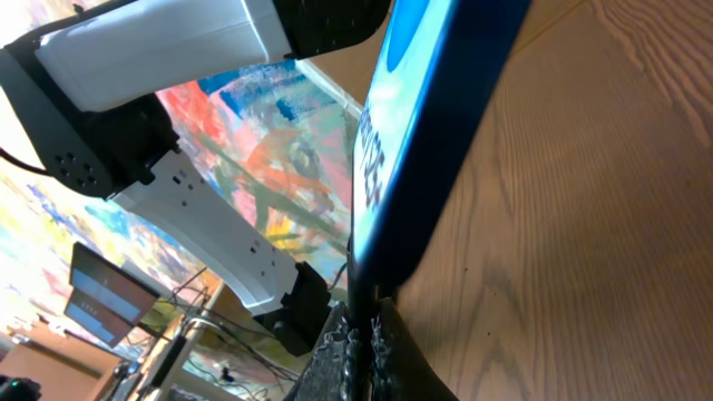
sensor-to-point at (525, 357) distance = 31.9 centimetres
range the point at (606, 98) to the point at (339, 156) = 68.6 centimetres
which nearer the point at (192, 331) or the point at (606, 98) = the point at (606, 98)
depth gap the point at (295, 223) vs the point at (339, 156) = 24.9 centimetres
